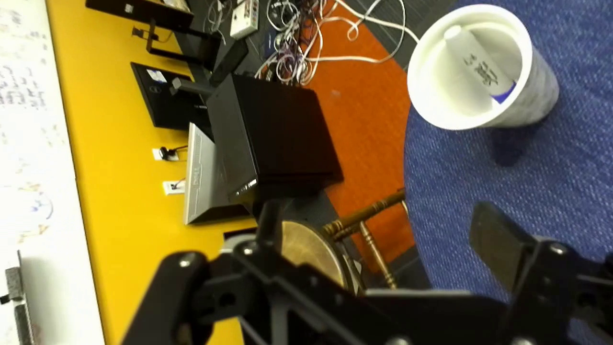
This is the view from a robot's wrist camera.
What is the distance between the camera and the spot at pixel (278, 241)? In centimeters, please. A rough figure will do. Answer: Close to 14 centimeters.
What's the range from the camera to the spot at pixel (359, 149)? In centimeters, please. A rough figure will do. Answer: That's 134 centimeters.
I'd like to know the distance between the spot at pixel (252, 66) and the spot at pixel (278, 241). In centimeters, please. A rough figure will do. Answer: About 180 centimeters apart.
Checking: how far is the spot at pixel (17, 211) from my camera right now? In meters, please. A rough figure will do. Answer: The spot at pixel (17, 211) sits about 1.09 meters away.
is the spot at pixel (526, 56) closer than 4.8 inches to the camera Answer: no
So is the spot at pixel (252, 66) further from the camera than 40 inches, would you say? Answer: yes
